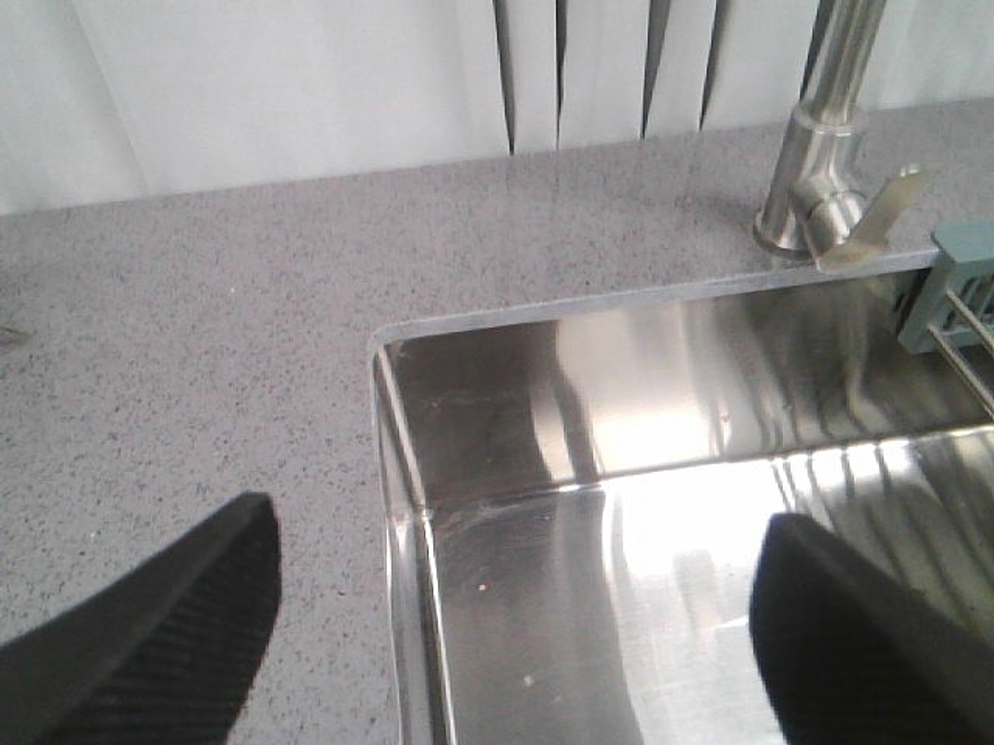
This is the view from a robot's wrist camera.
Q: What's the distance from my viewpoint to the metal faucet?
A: 18 in
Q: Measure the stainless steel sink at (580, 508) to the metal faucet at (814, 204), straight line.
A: 11 in
